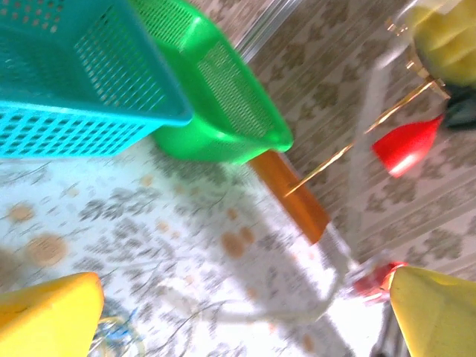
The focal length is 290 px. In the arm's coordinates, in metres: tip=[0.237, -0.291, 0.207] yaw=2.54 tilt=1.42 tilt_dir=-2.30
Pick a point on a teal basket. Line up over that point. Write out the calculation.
Teal basket: pixel (88, 85)
Where the gripper would land: below the image
Offset right in the image ≈ -0.122 m
Offset up in the image ≈ 0.313 m
Image right, in the arm's axes = (cos(yaw), sin(yaw)) = (cos(2.54), sin(2.54)) = (-0.824, 0.566)
Image up, in the arm's axes = (-sin(yaw), cos(yaw)) = (-0.566, -0.824)
Move = offset right * image right + offset up * image up = -0.122 * (-0.824, 0.566) + 0.313 * (-0.566, -0.824) = (-0.077, -0.327) m
Goal = tip + move = (0.237, -0.291) + (-0.077, -0.327) = (0.160, -0.618) m
Length of the move = sqrt((-0.077)^2 + (-0.327)^2) = 0.336 m
Lined up already (within 0.02 m)? 0.336 >= 0.02, so no
